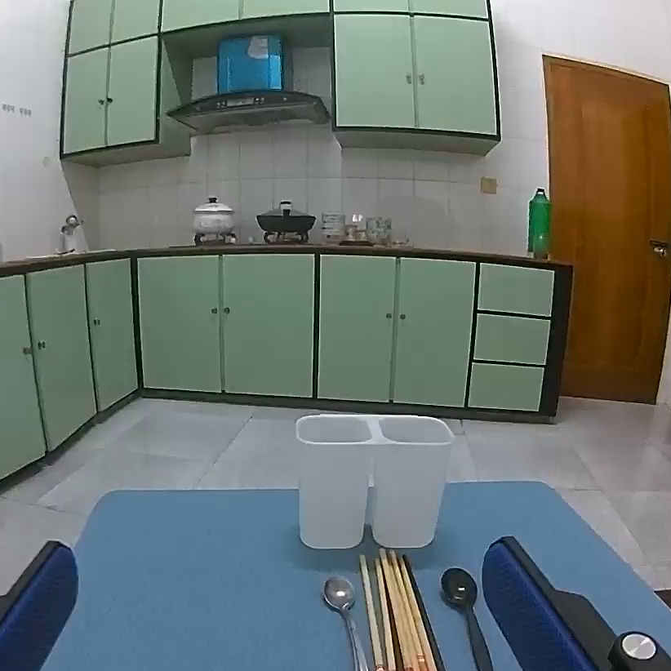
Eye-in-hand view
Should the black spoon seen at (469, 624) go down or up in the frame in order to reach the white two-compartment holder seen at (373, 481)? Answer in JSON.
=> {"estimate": "up"}
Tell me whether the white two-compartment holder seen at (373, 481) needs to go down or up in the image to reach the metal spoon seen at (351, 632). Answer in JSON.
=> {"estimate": "down"}
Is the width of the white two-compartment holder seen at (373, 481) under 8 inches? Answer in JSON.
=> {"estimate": true}
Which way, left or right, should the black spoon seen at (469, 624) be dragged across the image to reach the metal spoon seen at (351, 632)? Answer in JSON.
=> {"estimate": "left"}
